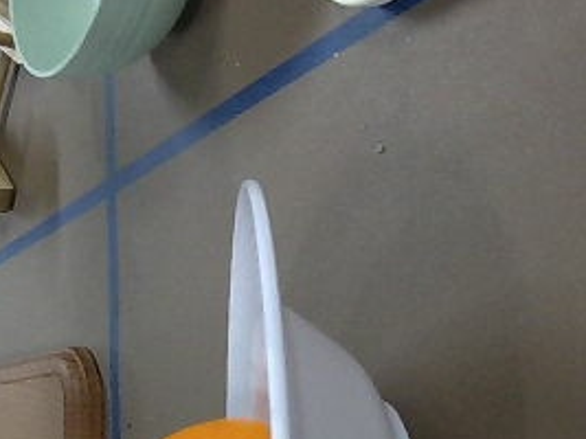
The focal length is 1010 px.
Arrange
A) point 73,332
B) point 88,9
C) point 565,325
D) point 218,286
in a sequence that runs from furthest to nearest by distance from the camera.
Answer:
1. point 73,332
2. point 88,9
3. point 218,286
4. point 565,325

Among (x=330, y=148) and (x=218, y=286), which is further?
(x=218, y=286)

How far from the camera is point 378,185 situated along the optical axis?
13.36 inches

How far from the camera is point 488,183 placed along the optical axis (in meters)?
0.299

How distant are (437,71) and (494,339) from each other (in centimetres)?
8.7

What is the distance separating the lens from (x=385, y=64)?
1.127 ft

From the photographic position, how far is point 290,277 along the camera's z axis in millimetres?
376

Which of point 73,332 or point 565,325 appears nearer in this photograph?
point 565,325

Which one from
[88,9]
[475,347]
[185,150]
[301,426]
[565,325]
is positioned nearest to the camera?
[301,426]

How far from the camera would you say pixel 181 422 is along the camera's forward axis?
0.434m

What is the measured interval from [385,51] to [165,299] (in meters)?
0.170

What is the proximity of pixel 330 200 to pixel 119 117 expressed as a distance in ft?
0.618

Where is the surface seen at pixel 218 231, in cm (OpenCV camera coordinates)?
(-3.1, 0.5, 42.3)

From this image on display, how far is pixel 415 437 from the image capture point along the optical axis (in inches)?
12.25

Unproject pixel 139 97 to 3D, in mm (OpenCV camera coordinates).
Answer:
(-76, -60, 496)

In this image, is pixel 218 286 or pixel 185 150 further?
pixel 185 150

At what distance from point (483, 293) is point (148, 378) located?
21.4 centimetres

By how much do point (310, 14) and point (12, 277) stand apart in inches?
12.79

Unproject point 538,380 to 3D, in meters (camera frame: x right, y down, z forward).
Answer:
(0.065, 0.043, 0.274)

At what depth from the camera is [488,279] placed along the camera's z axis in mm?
294

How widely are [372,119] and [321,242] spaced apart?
48 mm

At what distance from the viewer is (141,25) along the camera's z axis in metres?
0.425

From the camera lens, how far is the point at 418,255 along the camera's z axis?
32.0 centimetres
